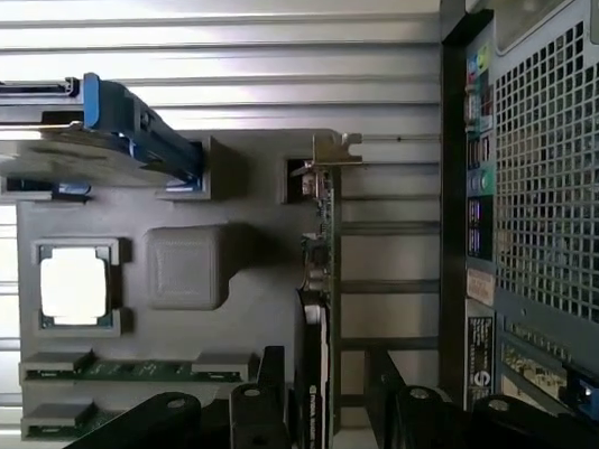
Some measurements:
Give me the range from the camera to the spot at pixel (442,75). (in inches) Approx. 11.0 inches.
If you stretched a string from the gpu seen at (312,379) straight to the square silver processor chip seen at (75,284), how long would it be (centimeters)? Approx. 16.7 centimeters.
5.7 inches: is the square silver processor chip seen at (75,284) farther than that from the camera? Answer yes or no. Yes.
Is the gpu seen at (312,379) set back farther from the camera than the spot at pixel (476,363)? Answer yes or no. No.
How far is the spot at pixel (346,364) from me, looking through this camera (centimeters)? Approx. 30.1 centimeters.
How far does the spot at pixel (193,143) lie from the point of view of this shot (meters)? Approx. 0.256 meters.
